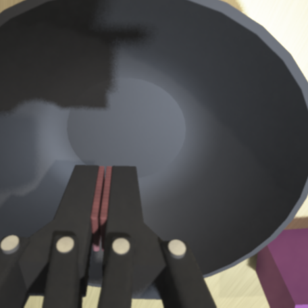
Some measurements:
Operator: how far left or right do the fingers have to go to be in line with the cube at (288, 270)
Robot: 11.2 centimeters right or so.
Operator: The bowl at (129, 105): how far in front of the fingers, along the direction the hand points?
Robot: Close to 4.8 centimeters.
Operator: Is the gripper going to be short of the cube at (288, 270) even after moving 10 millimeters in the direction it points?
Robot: Yes
